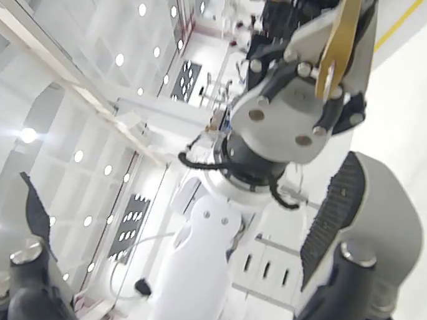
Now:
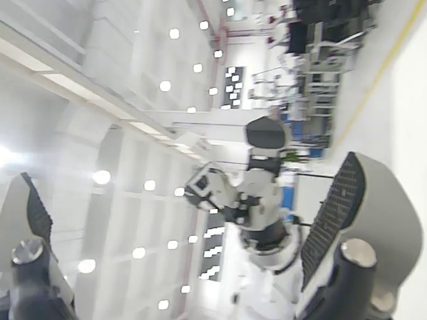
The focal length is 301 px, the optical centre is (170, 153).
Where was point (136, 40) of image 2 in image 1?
[101, 3]
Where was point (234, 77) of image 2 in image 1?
[190, 72]
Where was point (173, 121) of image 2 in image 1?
[119, 98]
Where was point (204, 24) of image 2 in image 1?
[174, 10]
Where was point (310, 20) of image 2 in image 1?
[275, 36]
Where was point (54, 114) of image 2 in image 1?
out of view
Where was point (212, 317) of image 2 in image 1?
[111, 298]
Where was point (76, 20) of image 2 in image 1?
out of view
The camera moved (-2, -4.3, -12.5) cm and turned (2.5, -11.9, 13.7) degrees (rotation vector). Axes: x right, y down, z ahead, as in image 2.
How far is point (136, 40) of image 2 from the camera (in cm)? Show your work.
In image 1: (101, 3)
Lens distortion: small
Corrected for the turn = (101, 3) rotated by (-2.5, 11.9, -13.7) degrees = (135, 36)
Parallax in y = 36 − 40 = -4 px, too small to triangulate
Depth ≈ 549.0 cm
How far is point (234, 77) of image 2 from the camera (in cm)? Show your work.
In image 1: (190, 72)
Lens distortion: small
Corrected for the turn = (190, 72) rotated by (-2.5, 11.9, -13.7) degrees = (234, 74)
Parallax in y = 74 − 77 = -3 px, too small to triangulate
Depth ≈ 738.4 cm
